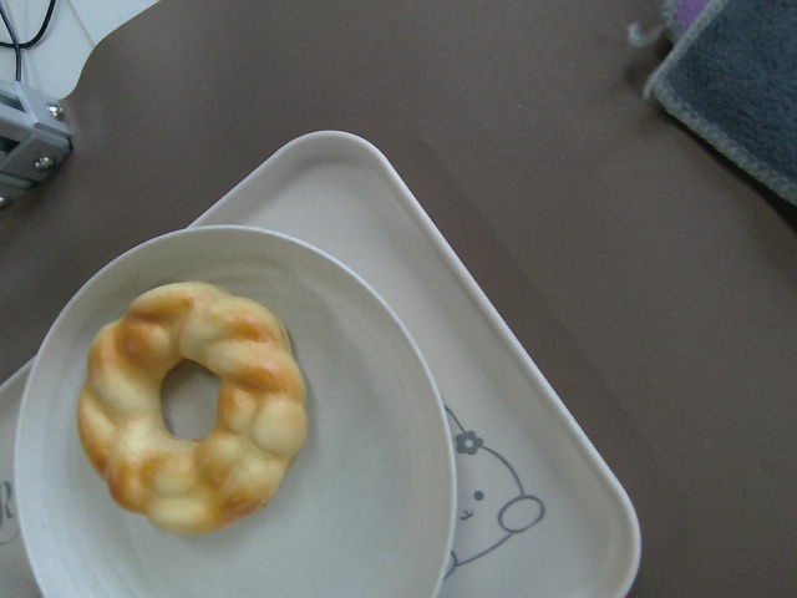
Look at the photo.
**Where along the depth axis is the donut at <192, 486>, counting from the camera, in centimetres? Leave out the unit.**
23.3

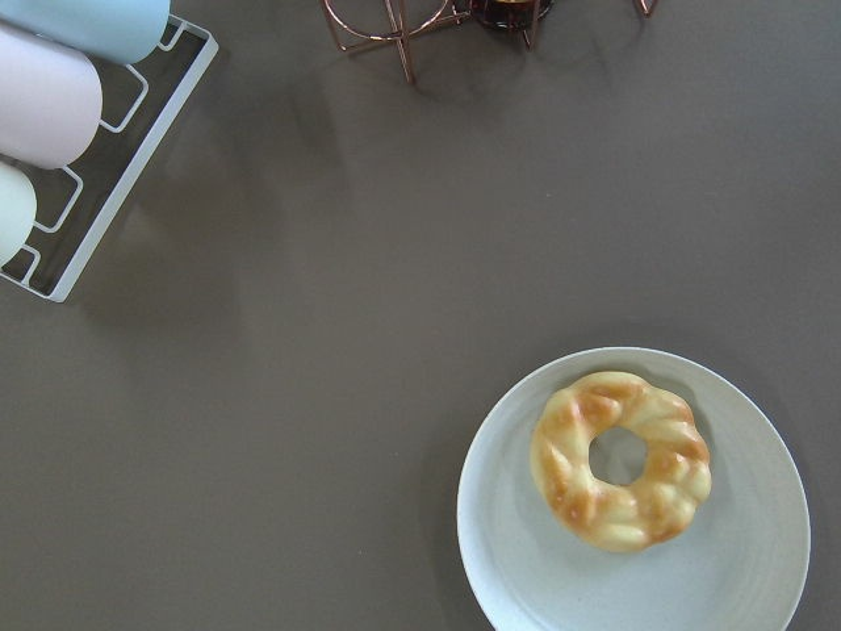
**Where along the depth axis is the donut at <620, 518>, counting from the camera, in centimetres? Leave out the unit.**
33.6

